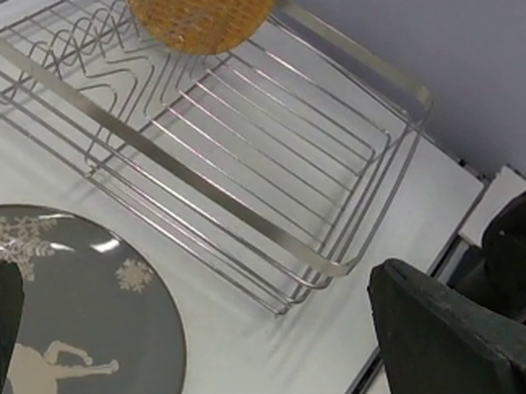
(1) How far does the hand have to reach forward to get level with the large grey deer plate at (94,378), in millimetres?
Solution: That'd be 90mm.
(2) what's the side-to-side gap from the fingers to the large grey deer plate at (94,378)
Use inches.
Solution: Approximately 3.1in to the left.
